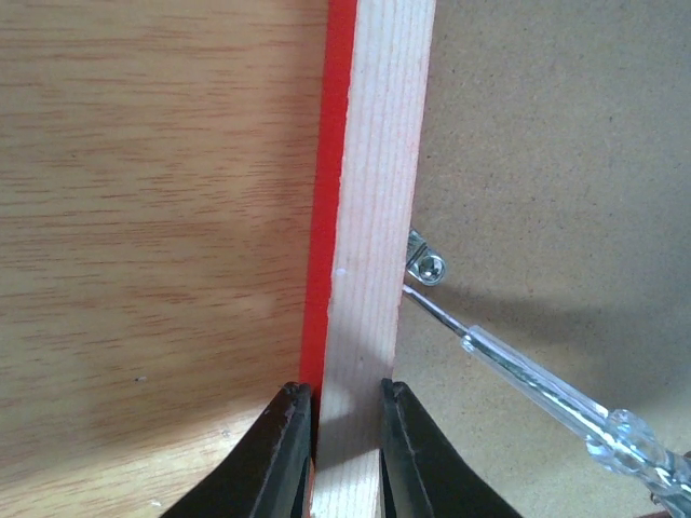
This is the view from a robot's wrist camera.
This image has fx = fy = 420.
The horizontal offset in the image from the tool tip to the screwdriver is 6.0cm right.
In tool coordinates, the vertical delta from the gripper's pointing axis to the screwdriver is 0.4cm down.
